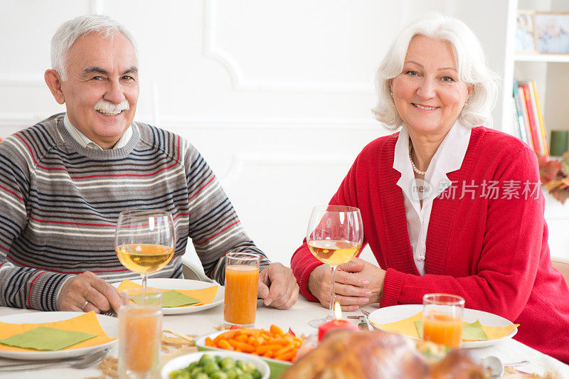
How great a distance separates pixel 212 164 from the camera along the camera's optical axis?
317 centimetres

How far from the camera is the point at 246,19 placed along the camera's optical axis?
10.3 ft

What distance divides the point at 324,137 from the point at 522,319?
1.81 metres

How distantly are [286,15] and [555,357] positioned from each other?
217 cm

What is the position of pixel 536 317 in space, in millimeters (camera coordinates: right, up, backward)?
(706, -359, -1690)

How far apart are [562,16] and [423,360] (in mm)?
2967

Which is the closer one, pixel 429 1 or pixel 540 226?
pixel 540 226

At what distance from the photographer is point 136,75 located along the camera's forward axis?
186cm

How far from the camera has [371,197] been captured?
1857 mm

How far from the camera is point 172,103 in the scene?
10.1 ft

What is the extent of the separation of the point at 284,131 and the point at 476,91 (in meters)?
1.54

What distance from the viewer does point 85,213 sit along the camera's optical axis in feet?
5.70

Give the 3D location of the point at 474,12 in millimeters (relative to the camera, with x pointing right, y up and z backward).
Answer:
(1025, 954, -3252)

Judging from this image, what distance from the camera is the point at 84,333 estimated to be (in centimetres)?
113

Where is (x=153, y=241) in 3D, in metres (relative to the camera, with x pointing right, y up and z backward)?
(-0.24, -0.10, -1.11)

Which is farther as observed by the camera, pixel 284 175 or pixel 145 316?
pixel 284 175

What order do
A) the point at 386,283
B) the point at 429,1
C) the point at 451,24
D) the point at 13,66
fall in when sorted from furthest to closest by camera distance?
the point at 429,1 > the point at 13,66 > the point at 451,24 > the point at 386,283

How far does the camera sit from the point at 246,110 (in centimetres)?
320

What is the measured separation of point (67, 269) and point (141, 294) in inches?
34.2

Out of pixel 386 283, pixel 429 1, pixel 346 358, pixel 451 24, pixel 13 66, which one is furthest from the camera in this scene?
pixel 429 1

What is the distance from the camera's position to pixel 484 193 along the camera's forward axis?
1.60 metres

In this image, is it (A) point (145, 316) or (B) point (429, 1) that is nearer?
(A) point (145, 316)

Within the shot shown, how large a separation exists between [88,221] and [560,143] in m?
2.52
